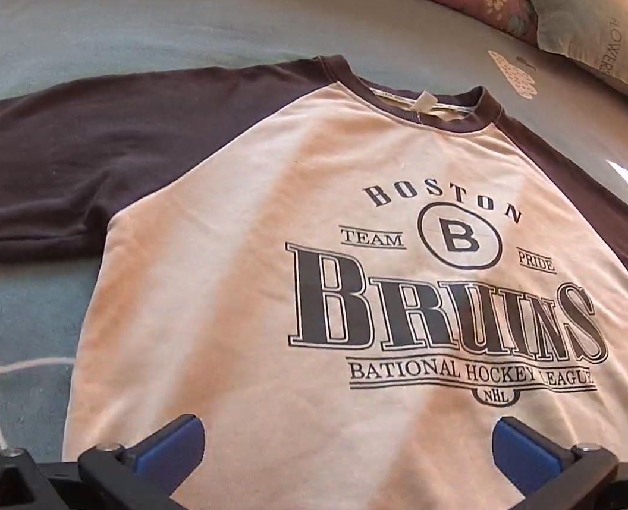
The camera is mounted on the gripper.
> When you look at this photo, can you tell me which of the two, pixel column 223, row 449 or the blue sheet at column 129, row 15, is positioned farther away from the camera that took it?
blue sheet at column 129, row 15
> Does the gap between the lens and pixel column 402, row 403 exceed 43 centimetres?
No.
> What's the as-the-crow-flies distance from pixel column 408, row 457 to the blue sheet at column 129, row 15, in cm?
47.1
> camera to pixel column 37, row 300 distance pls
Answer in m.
0.188
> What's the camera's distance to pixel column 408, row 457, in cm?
17.6
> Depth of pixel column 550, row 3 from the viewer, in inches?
26.2
